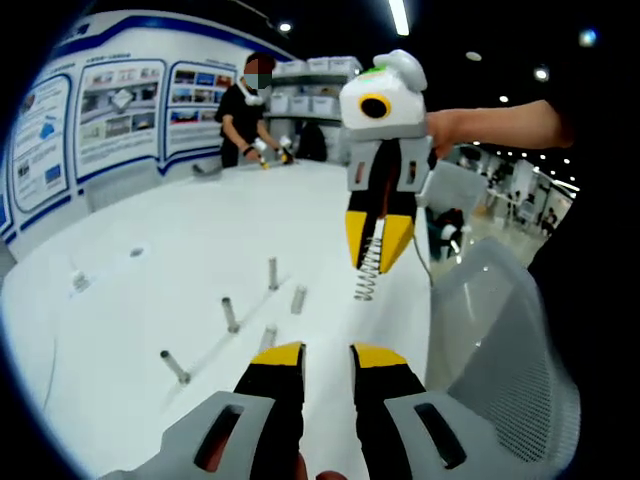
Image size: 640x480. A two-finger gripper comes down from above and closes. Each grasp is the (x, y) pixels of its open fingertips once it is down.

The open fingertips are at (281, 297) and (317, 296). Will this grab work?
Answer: No

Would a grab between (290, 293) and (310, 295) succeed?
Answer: Yes

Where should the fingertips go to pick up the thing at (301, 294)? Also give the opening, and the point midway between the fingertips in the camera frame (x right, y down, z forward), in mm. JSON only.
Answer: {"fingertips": [[287, 298], [310, 303]], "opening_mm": 37, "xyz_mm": [-38, 87, 319]}

